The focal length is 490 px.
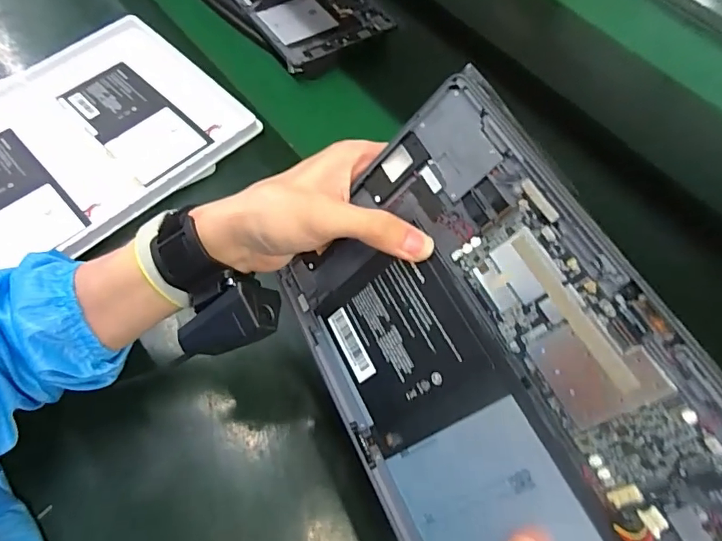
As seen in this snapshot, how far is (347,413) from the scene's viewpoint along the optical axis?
0.29 metres

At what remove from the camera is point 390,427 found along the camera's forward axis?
268mm

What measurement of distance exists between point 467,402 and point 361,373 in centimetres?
6.5

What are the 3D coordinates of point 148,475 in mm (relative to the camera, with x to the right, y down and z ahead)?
(-182, 176, 396)

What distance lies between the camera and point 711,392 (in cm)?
18.6

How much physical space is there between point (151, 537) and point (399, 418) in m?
0.26

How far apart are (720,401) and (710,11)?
866 mm

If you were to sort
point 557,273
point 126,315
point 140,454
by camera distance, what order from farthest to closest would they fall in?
point 140,454
point 126,315
point 557,273

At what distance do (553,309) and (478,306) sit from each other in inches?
1.33

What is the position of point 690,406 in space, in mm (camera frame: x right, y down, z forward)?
(117, 49, 190)

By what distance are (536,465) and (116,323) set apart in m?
0.27

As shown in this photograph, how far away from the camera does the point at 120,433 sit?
0.40 meters

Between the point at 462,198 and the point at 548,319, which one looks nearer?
the point at 548,319

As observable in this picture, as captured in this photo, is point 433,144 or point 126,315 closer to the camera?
point 433,144

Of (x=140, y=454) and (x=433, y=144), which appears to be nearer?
(x=433, y=144)

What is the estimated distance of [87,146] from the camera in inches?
19.66

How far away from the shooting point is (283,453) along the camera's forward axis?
1.410 feet

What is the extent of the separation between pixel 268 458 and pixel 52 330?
21.7 cm

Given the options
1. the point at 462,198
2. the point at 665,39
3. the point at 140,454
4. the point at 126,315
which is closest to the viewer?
the point at 462,198

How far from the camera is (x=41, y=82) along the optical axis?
1.736 feet

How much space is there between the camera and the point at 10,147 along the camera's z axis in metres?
0.49

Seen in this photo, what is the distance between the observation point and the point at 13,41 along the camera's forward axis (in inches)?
24.80

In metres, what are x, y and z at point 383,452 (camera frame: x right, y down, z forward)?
(0.012, 0.101, 0.272)
